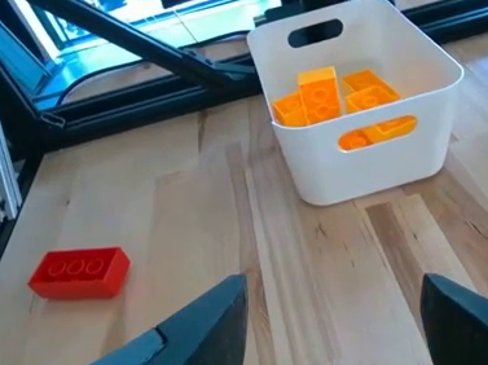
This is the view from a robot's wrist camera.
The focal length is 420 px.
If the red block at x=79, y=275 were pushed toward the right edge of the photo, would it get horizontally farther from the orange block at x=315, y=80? no
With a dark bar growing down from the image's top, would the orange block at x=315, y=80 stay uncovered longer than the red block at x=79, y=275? no
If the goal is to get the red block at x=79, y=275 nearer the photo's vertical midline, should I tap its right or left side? left
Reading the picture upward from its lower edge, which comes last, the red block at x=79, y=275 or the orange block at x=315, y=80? the orange block
